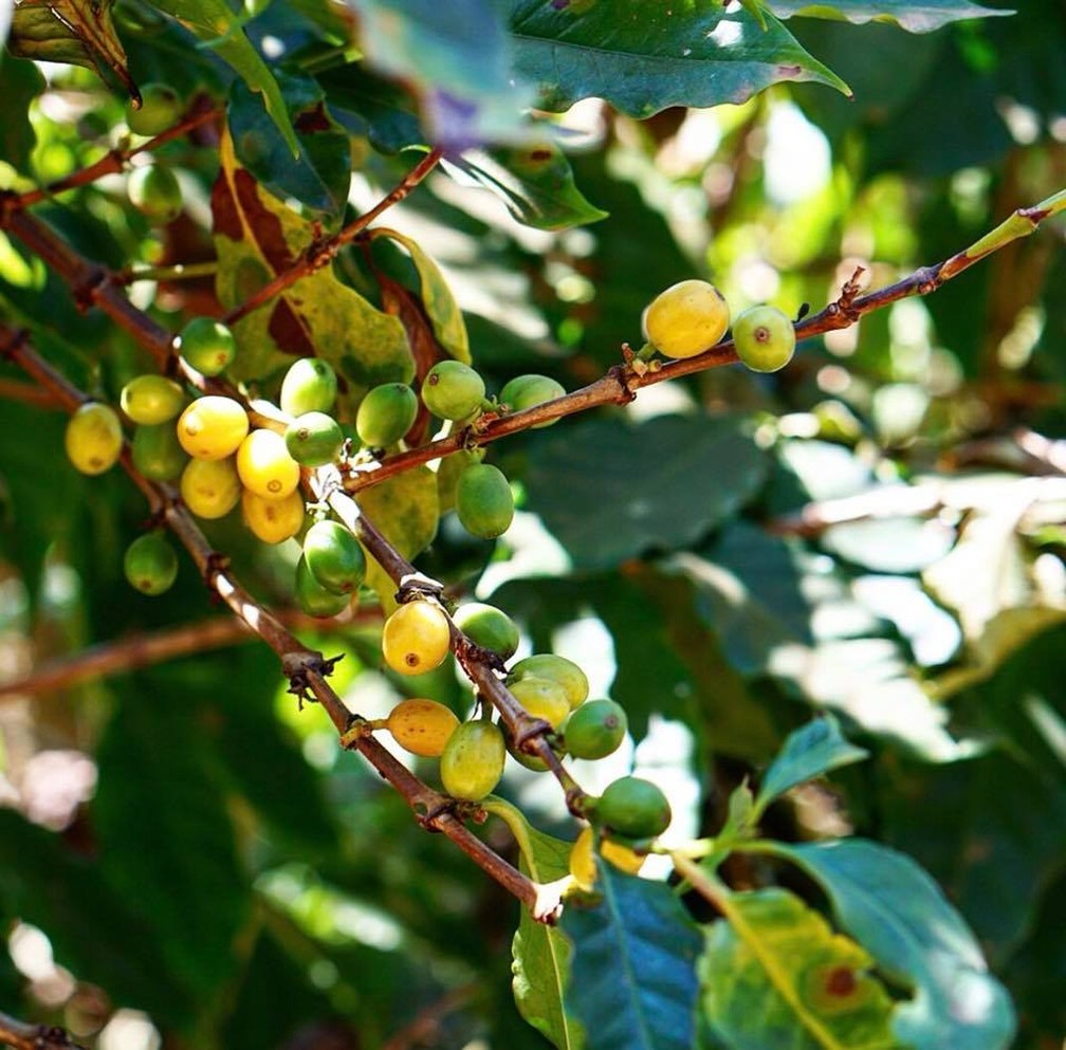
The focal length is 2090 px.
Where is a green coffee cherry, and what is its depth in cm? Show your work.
Location: (484, 501)
Edges: (477, 464), (492, 538)
Span in the image = √((492 − 477)² + (538 − 464)²) = 76 px
Real span ≈ 1.3 cm
Distance from the camera = focal length × real span / span in the image = 2090 × 1.3 / 76 = 35.8 cm
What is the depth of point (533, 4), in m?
0.400
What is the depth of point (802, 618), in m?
0.528
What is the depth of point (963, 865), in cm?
56.2
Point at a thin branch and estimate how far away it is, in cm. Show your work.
Location: (335, 241)
Edges: (228, 324), (439, 158)
Span in the image = √((439 − 228)² + (324 − 158)²) = 268 px
Real span ≈ 5.2 cm
Distance from the camera = focal length × real span / span in the image = 2090 × 5.2 / 268 = 40.6 cm
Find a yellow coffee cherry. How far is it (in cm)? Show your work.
Location: (685, 318)
Edges: (646, 337), (724, 300)
Span in the image = √((724 − 646)² + (337 − 300)²) = 86 px
Real span ≈ 1.5 cm
Distance from the camera = focal length × real span / span in the image = 2090 × 1.5 / 86 = 36.5 cm
